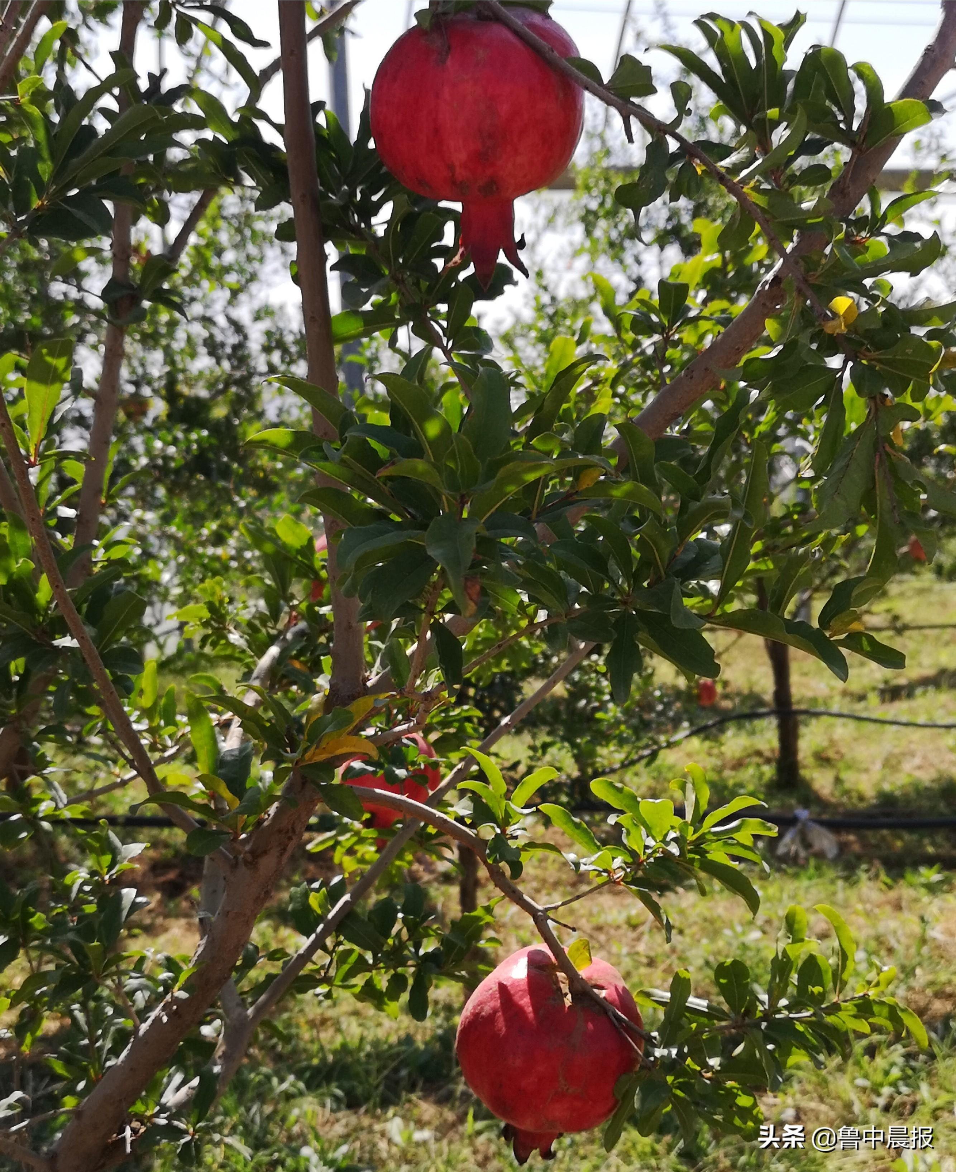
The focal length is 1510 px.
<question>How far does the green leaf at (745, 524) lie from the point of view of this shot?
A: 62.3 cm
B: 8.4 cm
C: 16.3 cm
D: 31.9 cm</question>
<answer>A: 62.3 cm</answer>
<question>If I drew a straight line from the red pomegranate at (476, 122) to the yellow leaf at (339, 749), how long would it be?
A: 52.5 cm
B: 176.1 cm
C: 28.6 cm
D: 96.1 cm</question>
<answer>C: 28.6 cm</answer>
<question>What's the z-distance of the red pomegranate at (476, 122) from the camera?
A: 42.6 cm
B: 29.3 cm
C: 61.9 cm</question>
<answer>C: 61.9 cm</answer>
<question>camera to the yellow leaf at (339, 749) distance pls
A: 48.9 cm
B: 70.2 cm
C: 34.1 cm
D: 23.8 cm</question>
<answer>B: 70.2 cm</answer>
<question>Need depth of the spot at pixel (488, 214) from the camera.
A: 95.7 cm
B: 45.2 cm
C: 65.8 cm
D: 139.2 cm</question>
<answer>C: 65.8 cm</answer>
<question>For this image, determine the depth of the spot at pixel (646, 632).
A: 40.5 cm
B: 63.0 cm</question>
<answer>B: 63.0 cm</answer>
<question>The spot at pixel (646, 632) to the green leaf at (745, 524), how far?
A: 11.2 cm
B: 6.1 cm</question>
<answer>B: 6.1 cm</answer>
